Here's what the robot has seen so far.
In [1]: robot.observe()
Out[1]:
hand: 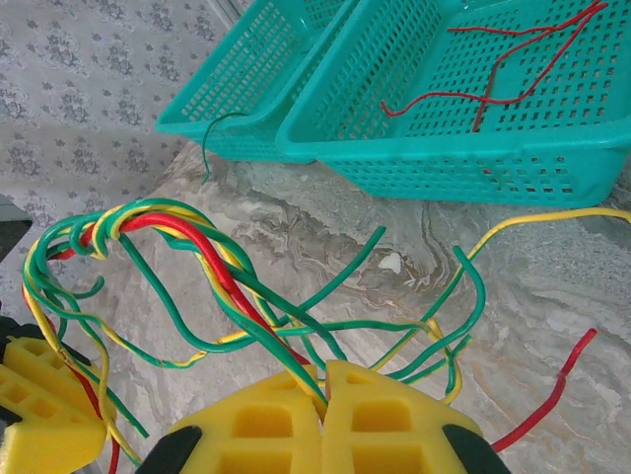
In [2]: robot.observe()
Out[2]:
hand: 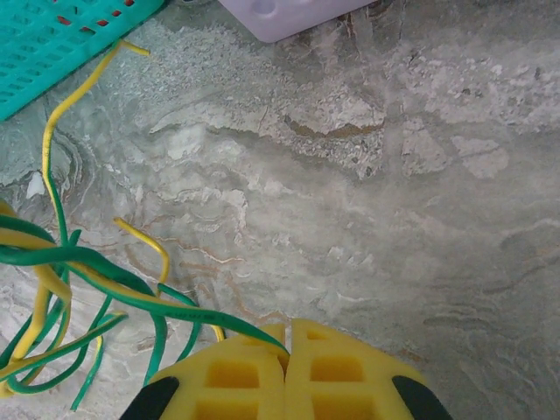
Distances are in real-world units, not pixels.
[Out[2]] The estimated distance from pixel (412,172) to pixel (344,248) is 34 mm.
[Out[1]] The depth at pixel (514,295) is 257 mm.
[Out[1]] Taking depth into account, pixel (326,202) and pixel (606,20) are 300 mm apart.
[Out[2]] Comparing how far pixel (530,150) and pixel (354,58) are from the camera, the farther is pixel (354,58).
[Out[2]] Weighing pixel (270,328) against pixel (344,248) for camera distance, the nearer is pixel (270,328).
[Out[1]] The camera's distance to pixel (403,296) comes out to 300 mm.
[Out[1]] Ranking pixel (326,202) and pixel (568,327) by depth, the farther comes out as pixel (326,202).
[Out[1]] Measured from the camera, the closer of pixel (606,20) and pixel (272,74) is pixel (606,20).
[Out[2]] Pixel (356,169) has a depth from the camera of 121 mm.
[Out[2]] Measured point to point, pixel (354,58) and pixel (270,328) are 102 mm apart.
